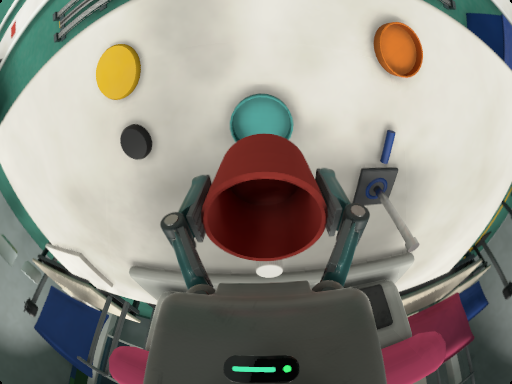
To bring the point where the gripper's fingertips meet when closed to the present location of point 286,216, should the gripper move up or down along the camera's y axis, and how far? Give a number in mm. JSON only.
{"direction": "down", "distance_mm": 23}

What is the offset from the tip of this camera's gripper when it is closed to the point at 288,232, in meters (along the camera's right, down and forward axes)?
(0.021, 0.034, 0.015)

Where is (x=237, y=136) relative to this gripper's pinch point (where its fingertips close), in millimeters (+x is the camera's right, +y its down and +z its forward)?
(-34, -83, 145)

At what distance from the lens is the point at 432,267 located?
61.8 cm

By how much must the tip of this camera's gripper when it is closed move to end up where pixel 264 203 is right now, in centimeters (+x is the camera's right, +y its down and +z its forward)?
(0.3, 1.2, 4.8)

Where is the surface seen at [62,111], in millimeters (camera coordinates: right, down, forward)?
(-410, -171, 230)

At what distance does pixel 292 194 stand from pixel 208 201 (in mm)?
94

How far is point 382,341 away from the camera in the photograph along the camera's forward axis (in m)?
0.32

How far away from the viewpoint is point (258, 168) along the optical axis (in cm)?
9.7

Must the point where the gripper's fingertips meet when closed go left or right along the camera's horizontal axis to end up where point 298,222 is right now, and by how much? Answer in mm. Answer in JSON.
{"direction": "right", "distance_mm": 28}

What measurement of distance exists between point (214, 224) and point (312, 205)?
7.2cm

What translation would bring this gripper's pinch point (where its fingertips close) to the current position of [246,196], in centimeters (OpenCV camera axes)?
(-1.4, 0.5, 4.3)

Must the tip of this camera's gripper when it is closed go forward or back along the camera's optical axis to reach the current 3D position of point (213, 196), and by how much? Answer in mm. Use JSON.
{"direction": "back", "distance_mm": 34}

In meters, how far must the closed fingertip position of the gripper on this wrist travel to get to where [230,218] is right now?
0.04

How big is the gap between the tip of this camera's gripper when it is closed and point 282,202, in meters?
0.05

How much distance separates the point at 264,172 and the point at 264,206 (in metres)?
0.09

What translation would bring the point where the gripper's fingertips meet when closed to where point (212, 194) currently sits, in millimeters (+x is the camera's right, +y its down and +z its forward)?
(-29, 2, -34)

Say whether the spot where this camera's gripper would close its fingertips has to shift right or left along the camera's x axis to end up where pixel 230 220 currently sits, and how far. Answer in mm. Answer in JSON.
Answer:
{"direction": "left", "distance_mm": 26}

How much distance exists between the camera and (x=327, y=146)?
0.29 meters

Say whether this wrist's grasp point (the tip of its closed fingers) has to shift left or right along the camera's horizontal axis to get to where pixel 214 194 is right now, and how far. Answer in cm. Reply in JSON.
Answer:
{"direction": "left", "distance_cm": 2.8}
